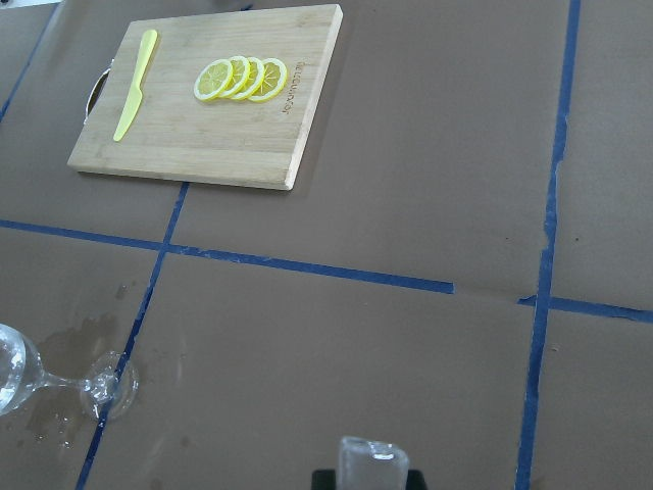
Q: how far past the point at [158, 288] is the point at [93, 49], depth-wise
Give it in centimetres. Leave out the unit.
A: 20.2
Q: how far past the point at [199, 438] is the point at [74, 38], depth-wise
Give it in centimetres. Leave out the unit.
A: 30.8
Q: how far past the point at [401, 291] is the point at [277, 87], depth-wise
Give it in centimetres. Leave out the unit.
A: 11.2
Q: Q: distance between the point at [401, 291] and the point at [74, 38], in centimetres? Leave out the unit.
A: 68.0
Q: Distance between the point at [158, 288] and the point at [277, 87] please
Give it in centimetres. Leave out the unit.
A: 26.3
